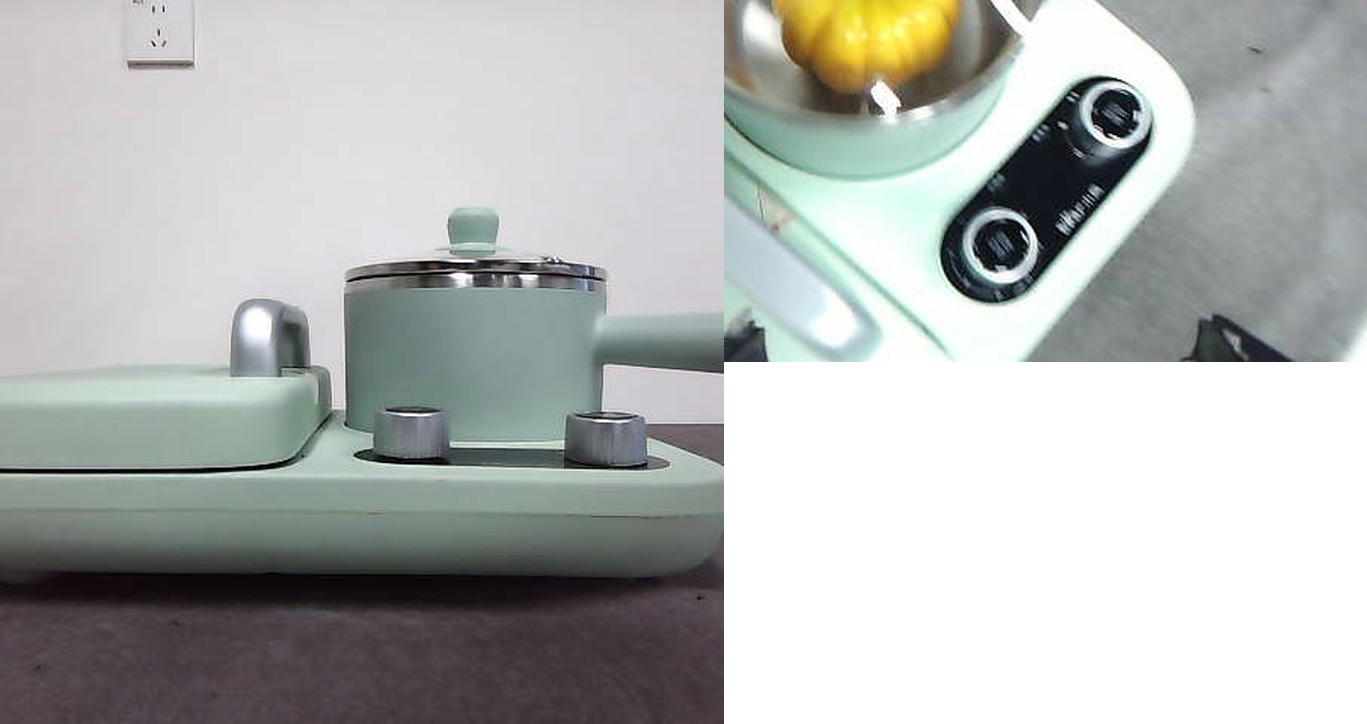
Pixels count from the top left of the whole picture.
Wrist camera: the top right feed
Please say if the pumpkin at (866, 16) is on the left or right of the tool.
left
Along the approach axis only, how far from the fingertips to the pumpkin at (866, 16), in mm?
216 mm
